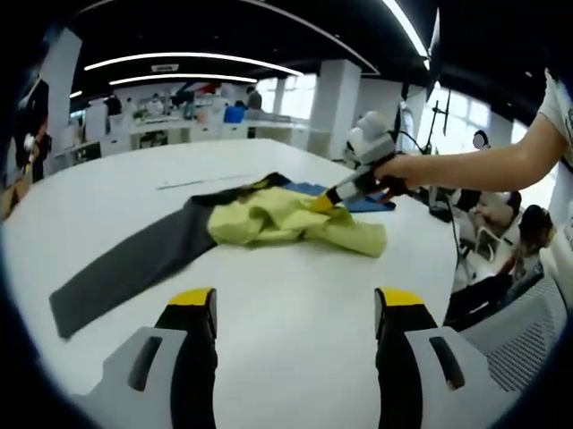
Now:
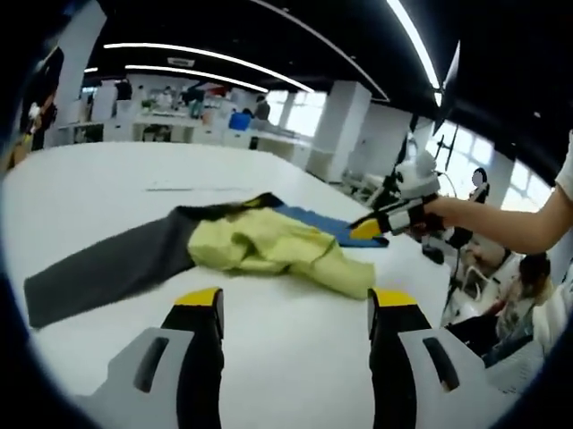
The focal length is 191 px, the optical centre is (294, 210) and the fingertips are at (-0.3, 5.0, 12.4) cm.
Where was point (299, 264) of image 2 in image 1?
[315, 230]
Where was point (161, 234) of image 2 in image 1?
[180, 223]
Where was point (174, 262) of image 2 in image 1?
[197, 244]
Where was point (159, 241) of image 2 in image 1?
[180, 229]
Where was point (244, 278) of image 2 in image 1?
[264, 248]
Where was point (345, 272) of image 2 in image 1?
[358, 234]
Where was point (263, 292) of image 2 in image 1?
[282, 260]
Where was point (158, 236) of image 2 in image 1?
[178, 225]
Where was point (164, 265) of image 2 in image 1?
[188, 249]
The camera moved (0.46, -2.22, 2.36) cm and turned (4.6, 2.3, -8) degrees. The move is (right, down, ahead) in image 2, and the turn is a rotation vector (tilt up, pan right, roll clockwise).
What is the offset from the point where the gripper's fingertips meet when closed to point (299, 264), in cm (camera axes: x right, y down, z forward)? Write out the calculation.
Same point in image 1: (315, 230)
Lens distortion: too large to triangulate
Depth ≈ 25.6 cm
Right of the camera ≈ 0.7 cm
Down from the camera ≈ 7.5 cm
Offset = (right, down, depth) − fingertips = (0.7, 7.5, 25.6) − (-0.3, 5.0, 12.4) = (1.0, 2.5, 13.2) cm
Is that point where the fingertips would close? no
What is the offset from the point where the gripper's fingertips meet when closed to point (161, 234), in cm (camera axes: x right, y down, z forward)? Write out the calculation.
Same point in image 1: (180, 223)
Lens distortion: too large to triangulate
Depth ≈ 24.7 cm
Right of the camera ≈ -21.1 cm
Down from the camera ≈ 3.8 cm
Offset = (right, down, depth) − fingertips = (-21.1, 3.8, 24.7) − (-0.3, 5.0, 12.4) = (-20.8, -1.2, 12.3) cm
Is that point where the fingertips would close? no
